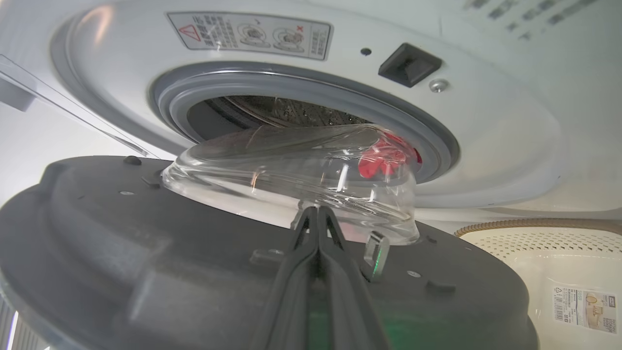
[request] is the point at <549, 254> further away than 30 centimeters from cam
[reply] yes
[request] So how far away from us is the point at <552, 325> in this picture?
[reply] 35.8 centimeters
[request] how far away is the point at <540, 258> from the camera in this shot
[reply] 37.1 centimeters
[request] i need the depth for the point at <562, 304>
[reply] 36.6 centimeters
